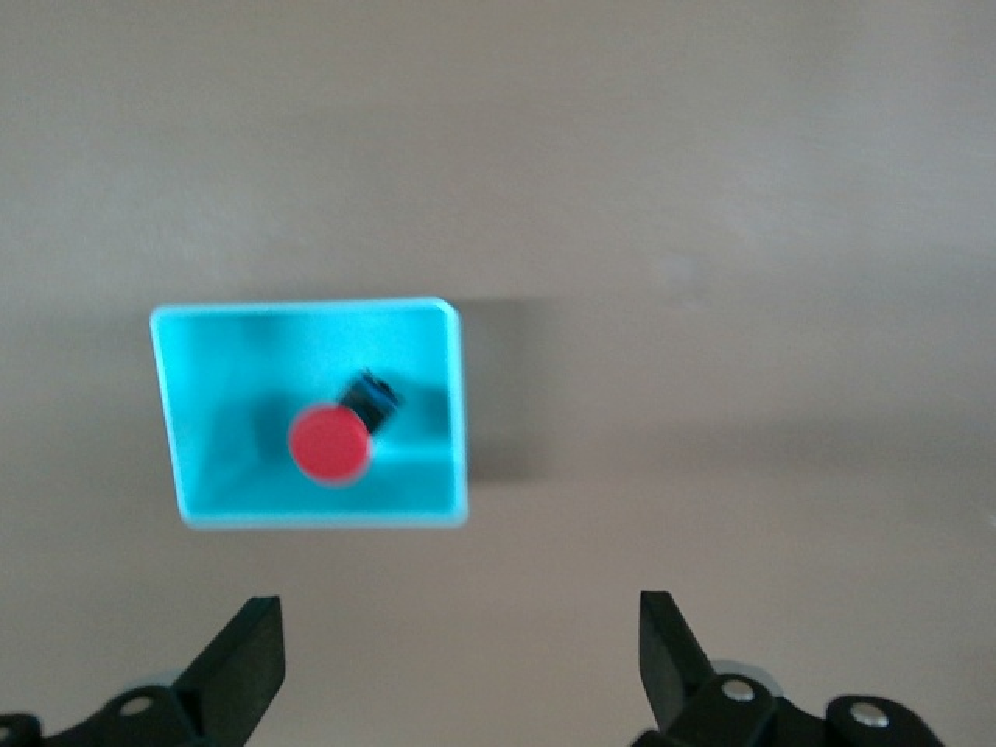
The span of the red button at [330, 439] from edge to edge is 1.5 inches.
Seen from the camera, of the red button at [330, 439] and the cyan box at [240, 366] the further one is the cyan box.
